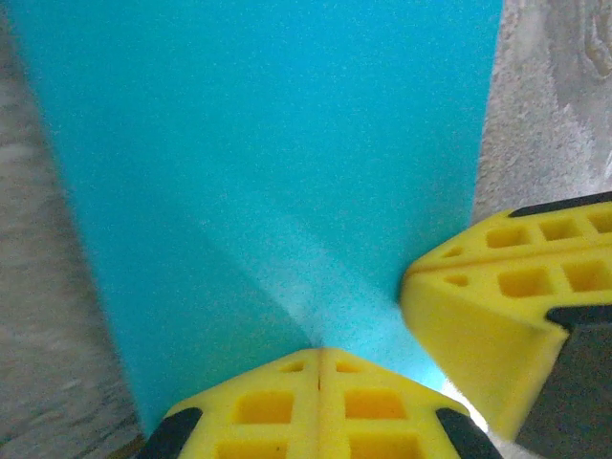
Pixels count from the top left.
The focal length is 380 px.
depth offset point (597, 17) relative to point (245, 362): 3.5 centimeters
point (445, 361) distance from lens: 9.2 centimeters
depth at point (361, 386): 7.0 centimeters
farther one between point (174, 424) and point (595, 220): point (595, 220)
